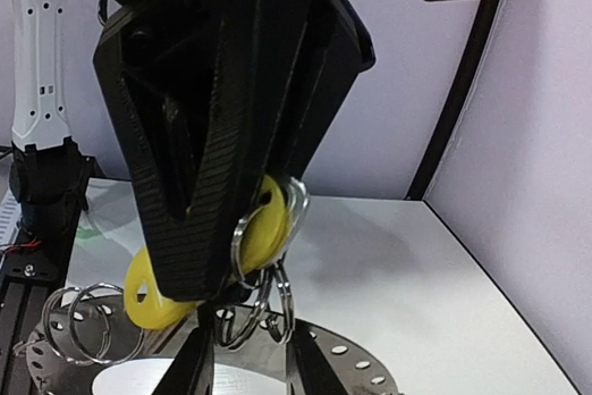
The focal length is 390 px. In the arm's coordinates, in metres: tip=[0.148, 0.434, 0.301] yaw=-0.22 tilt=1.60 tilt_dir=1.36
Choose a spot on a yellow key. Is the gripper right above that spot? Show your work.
Yellow key: pixel (267, 220)
Going straight down, the gripper lands at: (252, 344)
Offset right in the image ≈ -0.007 m, after correcting for the viewing angle (in raw pixels, the point is right of the landing spot)
Offset up in the image ≈ -0.004 m
Image right, in the arm's axes = (cos(yaw), sin(yaw)) = (cos(-0.22), sin(-0.22)) = (0.976, -0.218)
Image up, in the arm's axes = (-sin(yaw), cos(yaw)) = (0.218, 0.976)
Move = offset right × image right + offset up × image up = -0.007 × (0.976, -0.218) + (-0.004) × (0.218, 0.976) = (-0.008, -0.002) m
Target = tip + move = (0.148, 0.434) + (-0.008, -0.002) = (0.140, 0.432) m
Distance to move = √((-0.008)² + (-0.002)²) = 0.008 m
Lined up (within 0.02 m)? 0.008 < 0.02, so yes
